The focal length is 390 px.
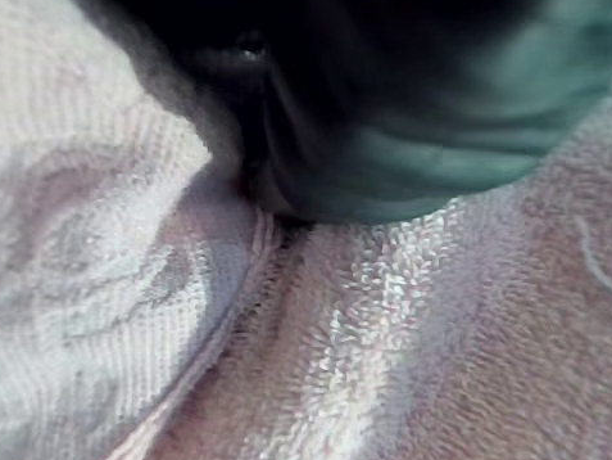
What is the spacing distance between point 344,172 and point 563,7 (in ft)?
0.126

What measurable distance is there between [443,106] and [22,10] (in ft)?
0.279

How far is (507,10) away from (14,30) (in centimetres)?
9.2

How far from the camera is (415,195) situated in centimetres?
7.7

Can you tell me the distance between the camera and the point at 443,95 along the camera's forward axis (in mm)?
65

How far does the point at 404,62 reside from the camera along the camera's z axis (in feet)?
0.208

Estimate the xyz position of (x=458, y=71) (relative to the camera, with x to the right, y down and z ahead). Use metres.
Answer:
(0.023, -0.024, 0.061)

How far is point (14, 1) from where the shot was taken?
7.5cm

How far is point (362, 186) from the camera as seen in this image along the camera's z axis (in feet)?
0.241

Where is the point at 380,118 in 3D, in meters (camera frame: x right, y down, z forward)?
(0.013, -0.020, 0.071)

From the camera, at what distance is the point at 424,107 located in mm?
67

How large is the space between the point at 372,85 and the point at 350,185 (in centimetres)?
1.8

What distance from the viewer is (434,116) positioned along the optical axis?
6.8 cm

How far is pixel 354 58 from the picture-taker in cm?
6.8

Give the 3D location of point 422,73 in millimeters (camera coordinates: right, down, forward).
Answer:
(19, -25, 63)

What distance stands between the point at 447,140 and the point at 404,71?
0.015 m

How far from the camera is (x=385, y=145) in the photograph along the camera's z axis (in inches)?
2.83
